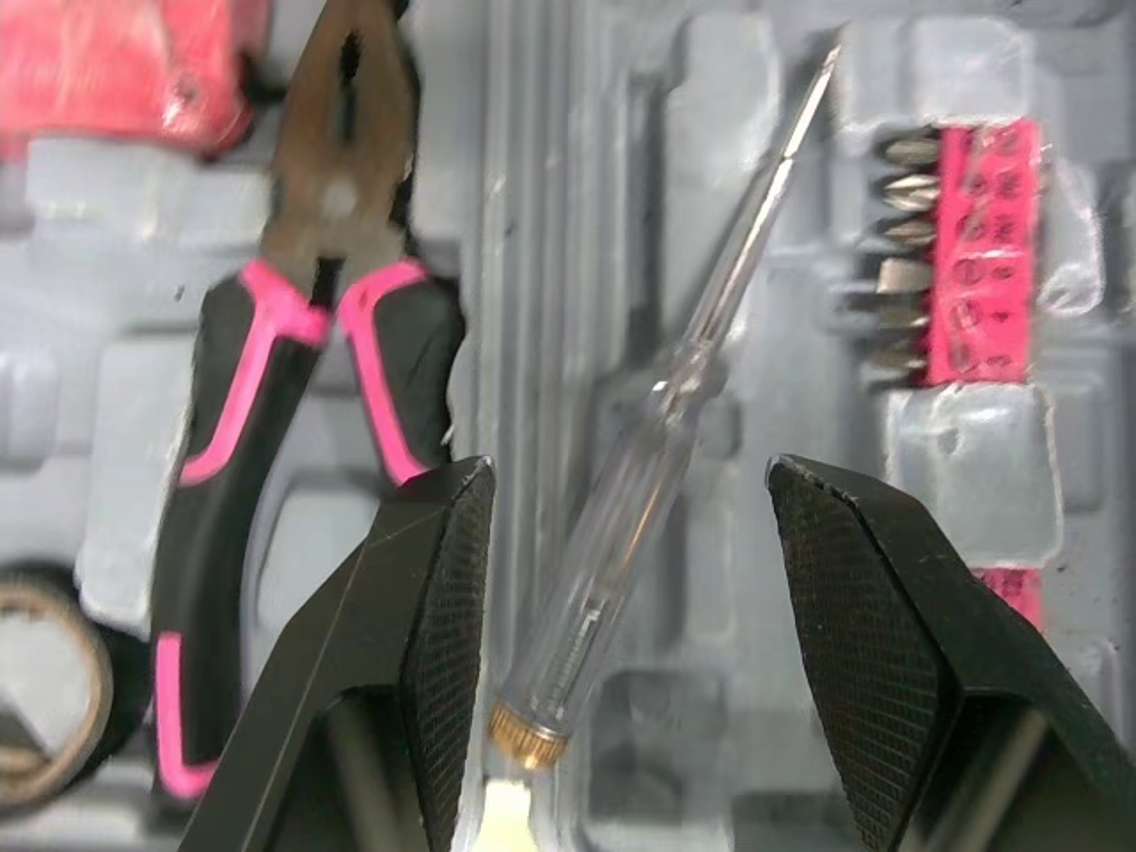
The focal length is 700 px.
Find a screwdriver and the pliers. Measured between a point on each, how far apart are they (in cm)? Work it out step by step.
Screwdriver: pixel (545, 691), depth ≈ 10.8 cm
Pliers: pixel (345, 146), depth ≈ 12.7 cm
Gap in the image plane ≈ 9.9 cm
Depth gap = 12.7 − 10.8 = 1.9 cm
Straight-line distance = √(gap in the image plane² + depth gap²) = √(9.9² + 1.9²) = 10.1 cm
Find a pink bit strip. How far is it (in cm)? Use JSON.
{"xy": [281, 315], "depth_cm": 12.2}
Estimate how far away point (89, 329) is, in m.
0.137
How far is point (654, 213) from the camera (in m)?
0.126
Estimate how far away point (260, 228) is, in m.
0.130
